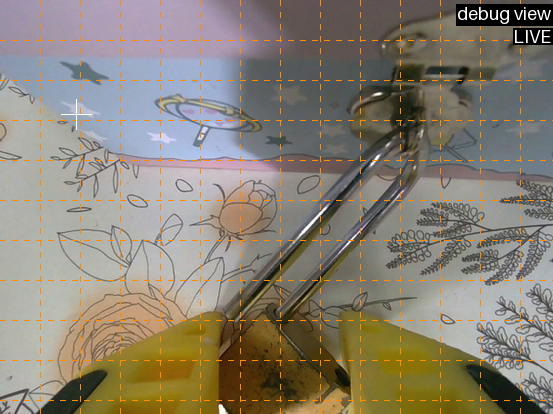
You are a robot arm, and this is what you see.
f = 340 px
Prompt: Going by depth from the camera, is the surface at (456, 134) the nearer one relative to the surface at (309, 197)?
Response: Yes

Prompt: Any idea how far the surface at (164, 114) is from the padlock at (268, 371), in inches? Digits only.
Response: 2.7

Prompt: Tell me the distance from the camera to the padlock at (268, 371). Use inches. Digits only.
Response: 3.4

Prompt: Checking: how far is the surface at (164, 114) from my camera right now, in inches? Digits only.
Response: 2.9

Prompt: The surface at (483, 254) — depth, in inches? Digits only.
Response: 4.0

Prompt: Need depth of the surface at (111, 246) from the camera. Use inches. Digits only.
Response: 4.1

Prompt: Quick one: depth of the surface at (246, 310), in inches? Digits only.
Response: 3.8

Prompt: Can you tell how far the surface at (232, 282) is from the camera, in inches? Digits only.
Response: 4.0

